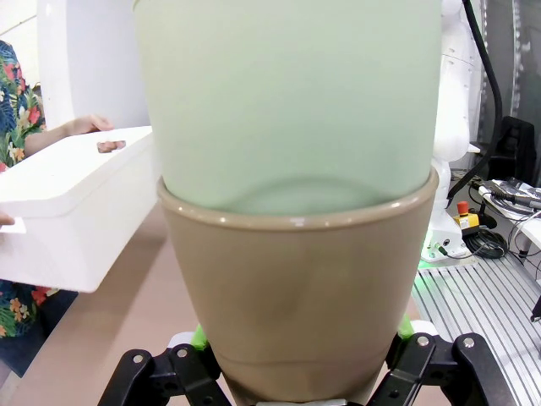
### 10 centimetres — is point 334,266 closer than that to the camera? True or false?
true

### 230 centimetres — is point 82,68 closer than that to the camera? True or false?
true

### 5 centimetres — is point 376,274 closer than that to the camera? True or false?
false

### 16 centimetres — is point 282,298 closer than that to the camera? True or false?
true

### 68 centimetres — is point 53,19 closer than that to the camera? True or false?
false

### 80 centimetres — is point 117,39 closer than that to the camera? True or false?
false

